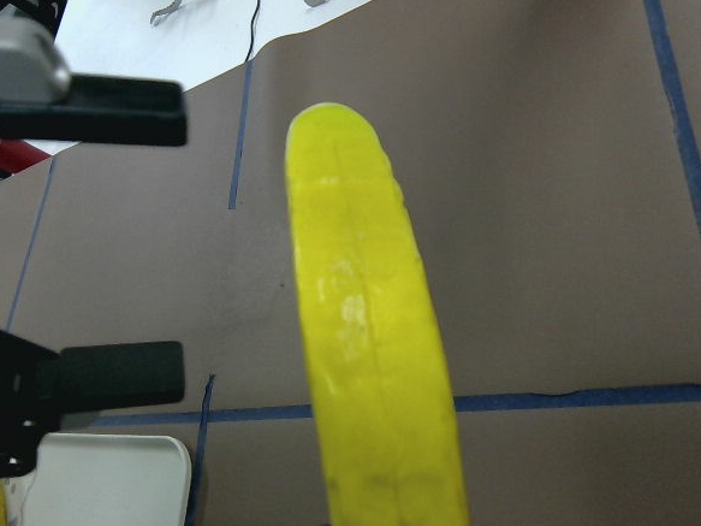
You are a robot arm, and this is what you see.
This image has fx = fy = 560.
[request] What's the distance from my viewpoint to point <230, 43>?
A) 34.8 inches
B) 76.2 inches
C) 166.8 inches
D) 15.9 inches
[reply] A
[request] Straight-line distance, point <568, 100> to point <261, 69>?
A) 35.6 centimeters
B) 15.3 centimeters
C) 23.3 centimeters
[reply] A
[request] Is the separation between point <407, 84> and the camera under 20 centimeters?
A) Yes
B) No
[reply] B
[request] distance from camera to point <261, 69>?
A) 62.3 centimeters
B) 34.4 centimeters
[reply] A
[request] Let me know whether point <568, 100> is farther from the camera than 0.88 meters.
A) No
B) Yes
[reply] A
